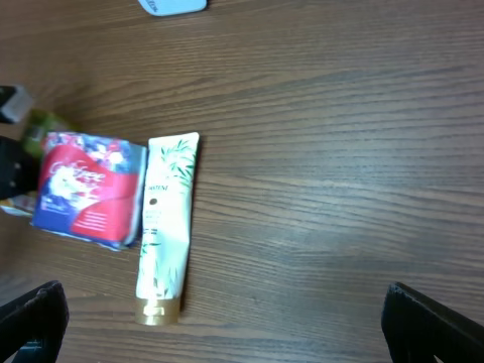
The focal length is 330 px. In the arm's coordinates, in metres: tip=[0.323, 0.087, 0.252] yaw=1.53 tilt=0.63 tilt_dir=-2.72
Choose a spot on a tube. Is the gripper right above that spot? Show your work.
Tube: at (172, 149)
Where the gripper would land: (302, 243)
Offset right in the picture ≈ -0.142 m
Offset up in the picture ≈ 0.106 m
Picture right, in the arm's axes = (cos(yaw), sin(yaw)) = (cos(1.53), sin(1.53)) = (0.041, 0.999)
Picture up, in the arm's axes = (-sin(yaw), cos(yaw)) = (-0.999, 0.041)
Move = offset right * picture right + offset up * picture up = -0.142 * (0.041, 0.999) + 0.106 * (-0.999, 0.041) = (-0.112, -0.138) m
New position = tip + move = (0.323, 0.087) + (-0.112, -0.138) = (0.211, -0.051) m
Length of the move = sqrt((-0.112)^2 + (-0.138)^2) = 0.178 m
Lined up (within 0.02 m)? 0.178 >= 0.02, so no
